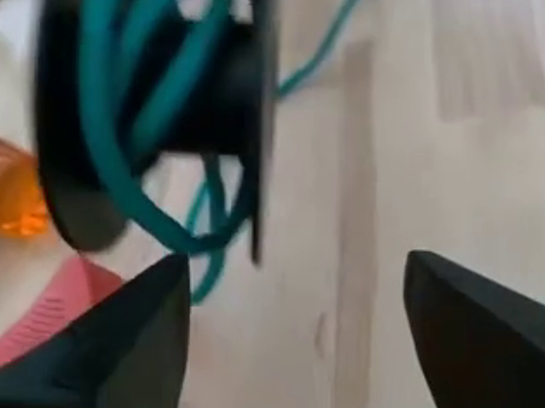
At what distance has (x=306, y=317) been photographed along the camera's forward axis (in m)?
0.230

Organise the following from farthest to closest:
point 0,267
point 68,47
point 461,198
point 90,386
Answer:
point 0,267 > point 461,198 > point 68,47 > point 90,386

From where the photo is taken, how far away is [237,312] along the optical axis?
0.243 m

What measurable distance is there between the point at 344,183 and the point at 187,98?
0.159 metres

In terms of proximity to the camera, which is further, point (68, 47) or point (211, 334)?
point (211, 334)

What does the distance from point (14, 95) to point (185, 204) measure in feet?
0.624

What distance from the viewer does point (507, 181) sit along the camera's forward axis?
22.5 centimetres

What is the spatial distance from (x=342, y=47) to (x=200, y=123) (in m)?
0.205

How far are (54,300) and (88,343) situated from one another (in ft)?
0.494

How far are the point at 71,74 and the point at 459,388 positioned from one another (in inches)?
3.11

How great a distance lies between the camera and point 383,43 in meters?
0.282

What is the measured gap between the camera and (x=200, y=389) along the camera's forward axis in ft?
0.761

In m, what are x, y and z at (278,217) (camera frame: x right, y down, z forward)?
(0.002, 0.006, 0.257)

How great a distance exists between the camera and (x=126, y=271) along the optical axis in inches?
10.77

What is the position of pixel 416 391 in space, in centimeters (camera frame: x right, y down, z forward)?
(5.0, 6.6, 20.2)

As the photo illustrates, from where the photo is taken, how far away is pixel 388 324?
0.710 ft

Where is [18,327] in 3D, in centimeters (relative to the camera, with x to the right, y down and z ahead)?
(-9.5, 4.6, 20.5)

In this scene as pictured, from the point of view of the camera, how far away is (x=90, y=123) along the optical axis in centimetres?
8.8

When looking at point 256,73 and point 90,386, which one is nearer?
point 90,386

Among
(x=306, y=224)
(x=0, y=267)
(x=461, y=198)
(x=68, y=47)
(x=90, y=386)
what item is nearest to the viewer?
(x=90, y=386)

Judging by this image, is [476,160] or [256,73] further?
[476,160]

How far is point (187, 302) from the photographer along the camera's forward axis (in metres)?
0.097

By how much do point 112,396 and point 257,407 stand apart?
0.555 ft
